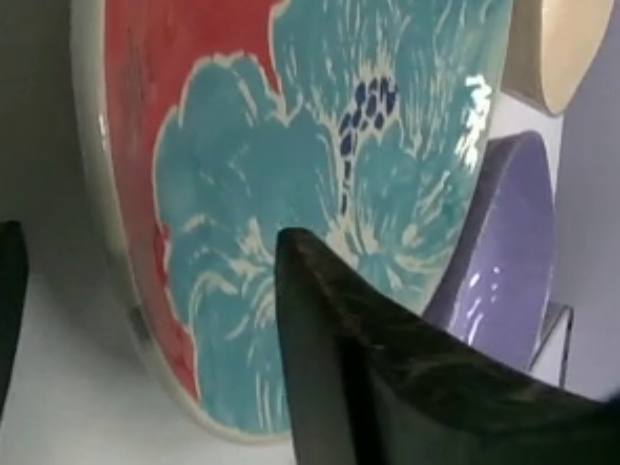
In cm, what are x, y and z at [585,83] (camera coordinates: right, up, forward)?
(18.6, 10.3, 59.2)

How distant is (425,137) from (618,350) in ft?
1.508

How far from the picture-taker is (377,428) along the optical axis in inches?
2.97

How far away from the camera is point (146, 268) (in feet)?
0.482

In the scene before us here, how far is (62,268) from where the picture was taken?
159 millimetres

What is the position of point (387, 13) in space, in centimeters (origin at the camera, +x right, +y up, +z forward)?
(2.3, 6.6, 25.0)

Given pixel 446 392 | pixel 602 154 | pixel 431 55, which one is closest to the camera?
pixel 446 392

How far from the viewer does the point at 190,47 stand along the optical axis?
163mm

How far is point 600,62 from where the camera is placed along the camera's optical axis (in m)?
0.581

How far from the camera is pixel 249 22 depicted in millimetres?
184

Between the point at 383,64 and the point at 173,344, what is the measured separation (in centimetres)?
13.1

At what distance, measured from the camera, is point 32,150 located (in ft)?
0.475

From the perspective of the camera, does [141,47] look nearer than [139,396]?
Yes

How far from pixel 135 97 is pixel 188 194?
3.4cm

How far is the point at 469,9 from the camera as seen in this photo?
0.286 m

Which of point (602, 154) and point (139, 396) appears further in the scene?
point (602, 154)

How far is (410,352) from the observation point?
0.299 ft

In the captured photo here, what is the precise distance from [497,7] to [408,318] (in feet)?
0.710

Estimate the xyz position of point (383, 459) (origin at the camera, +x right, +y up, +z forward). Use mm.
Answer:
(6, -19, 72)

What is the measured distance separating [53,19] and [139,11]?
0.055ft

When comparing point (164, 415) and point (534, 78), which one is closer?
point (164, 415)

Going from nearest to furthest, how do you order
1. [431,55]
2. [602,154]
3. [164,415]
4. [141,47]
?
[141,47]
[164,415]
[431,55]
[602,154]

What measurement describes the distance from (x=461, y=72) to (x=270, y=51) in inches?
4.52
